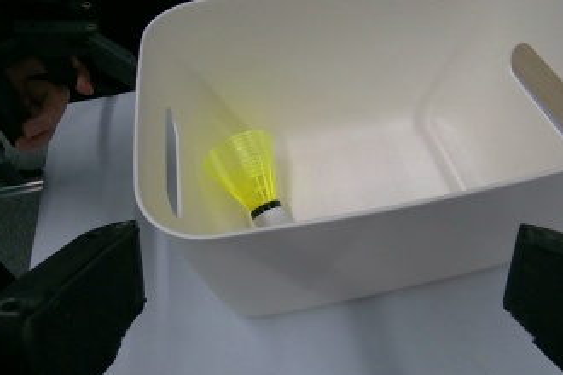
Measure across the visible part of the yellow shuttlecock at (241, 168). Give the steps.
Actual span ≈ 7.0 cm
Edge pixels: (234, 134), (253, 221)
Span in pixels = √((253 - 234)² + (221 - 134)²) = 89 px
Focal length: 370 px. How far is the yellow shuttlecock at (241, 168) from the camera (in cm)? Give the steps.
Depth = focal length · actual span / span in pixels = 370 · 7.0 / 89 = 29.1 cm
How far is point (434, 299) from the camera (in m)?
0.28
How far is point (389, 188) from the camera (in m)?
0.33
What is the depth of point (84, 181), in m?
0.36
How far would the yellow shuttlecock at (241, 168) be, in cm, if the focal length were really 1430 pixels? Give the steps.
Depth = focal length · actual span / span in pixels = 1430 · 7.0 / 89 = 112.5 cm
